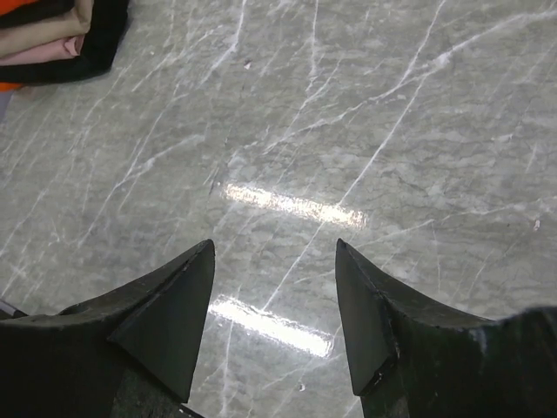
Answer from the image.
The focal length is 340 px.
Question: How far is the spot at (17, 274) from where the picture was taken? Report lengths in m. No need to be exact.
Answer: Its depth is about 0.53 m.

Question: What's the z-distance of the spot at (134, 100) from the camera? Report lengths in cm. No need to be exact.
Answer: Close to 51 cm.

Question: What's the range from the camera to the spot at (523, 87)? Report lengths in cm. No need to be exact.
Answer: 32 cm, roughly.

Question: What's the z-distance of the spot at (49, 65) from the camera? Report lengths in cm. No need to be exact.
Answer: Close to 55 cm.

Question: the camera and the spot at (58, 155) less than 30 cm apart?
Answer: Nope

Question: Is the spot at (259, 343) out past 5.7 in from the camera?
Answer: Yep

